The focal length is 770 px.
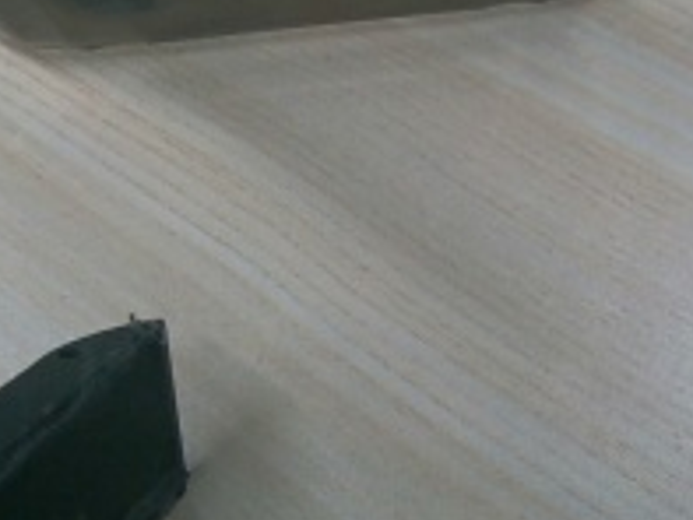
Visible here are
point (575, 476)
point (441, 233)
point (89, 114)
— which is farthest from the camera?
point (89, 114)

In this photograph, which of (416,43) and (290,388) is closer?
(290,388)

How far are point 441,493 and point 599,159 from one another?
0.057 m

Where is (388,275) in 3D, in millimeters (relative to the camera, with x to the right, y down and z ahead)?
(6, 2, 112)

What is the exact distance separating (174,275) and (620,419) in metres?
0.067

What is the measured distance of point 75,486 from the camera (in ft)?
0.227

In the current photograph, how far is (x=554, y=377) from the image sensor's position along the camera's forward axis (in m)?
0.100

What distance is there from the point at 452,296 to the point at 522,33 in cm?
5.2

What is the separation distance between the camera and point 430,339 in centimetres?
10.6

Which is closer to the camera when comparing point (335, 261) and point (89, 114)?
point (335, 261)

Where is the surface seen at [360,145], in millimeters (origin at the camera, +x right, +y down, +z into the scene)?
(3, -18, 124)

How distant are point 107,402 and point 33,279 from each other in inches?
2.10

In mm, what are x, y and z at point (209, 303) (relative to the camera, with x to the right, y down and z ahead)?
(-19, 6, 114)

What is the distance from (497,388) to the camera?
10.1 centimetres

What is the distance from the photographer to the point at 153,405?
0.270 ft

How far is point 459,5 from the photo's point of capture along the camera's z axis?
0.135 metres

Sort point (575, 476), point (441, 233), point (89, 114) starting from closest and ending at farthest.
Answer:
point (575, 476) → point (441, 233) → point (89, 114)

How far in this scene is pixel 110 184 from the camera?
12.7 centimetres

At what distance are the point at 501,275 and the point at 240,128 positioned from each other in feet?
0.163

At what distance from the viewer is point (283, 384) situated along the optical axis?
10.6cm

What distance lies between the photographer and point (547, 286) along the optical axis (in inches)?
4.21

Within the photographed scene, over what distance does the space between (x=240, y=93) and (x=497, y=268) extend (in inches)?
2.11

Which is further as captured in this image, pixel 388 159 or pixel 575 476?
pixel 388 159
